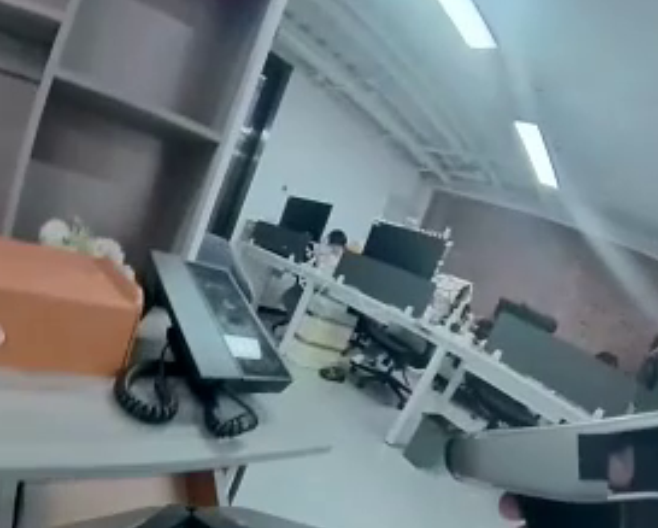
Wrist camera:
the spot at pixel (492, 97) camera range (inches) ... 128.3
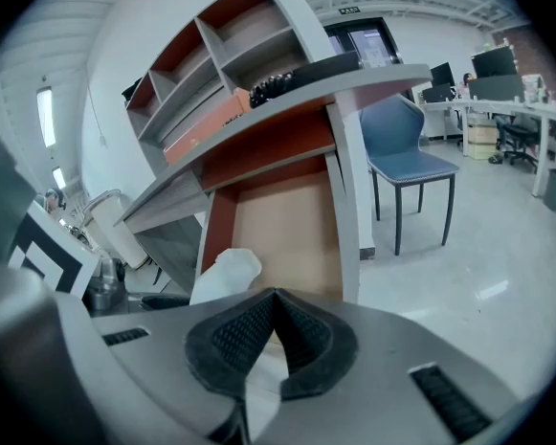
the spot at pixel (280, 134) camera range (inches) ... 6.0
